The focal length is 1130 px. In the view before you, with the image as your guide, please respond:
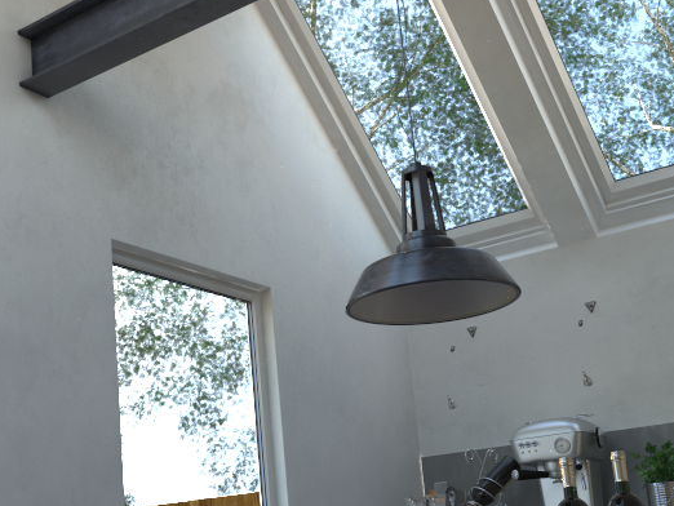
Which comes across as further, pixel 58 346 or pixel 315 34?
pixel 315 34

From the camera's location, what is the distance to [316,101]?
5.49 meters

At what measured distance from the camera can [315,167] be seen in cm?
539

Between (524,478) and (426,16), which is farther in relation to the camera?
(426,16)

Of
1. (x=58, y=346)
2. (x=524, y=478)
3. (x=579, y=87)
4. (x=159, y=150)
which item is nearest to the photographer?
(x=58, y=346)

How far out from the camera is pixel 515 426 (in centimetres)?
537

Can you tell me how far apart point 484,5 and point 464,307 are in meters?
2.21

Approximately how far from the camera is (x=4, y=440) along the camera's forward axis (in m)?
3.35

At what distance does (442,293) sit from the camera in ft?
9.97

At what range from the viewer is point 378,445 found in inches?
208

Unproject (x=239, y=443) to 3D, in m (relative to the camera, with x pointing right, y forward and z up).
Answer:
(-0.40, 4.49, -0.77)

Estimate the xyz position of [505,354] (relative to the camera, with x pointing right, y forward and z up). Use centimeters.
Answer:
(78, 547, -48)

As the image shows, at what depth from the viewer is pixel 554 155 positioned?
17.0 feet

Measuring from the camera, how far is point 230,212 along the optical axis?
4699mm

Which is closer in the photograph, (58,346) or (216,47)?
(58,346)

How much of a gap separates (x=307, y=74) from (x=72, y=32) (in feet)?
5.86

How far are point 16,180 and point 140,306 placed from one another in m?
0.74

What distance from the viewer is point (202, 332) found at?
4461 millimetres

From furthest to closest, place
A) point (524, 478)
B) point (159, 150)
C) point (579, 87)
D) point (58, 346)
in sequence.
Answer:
point (579, 87), point (524, 478), point (159, 150), point (58, 346)

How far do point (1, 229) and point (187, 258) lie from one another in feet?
3.13

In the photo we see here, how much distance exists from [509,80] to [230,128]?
1211 millimetres

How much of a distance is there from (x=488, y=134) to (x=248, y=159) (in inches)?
47.1

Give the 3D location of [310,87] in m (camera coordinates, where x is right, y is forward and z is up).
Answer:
(-0.13, 5.46, 0.78)
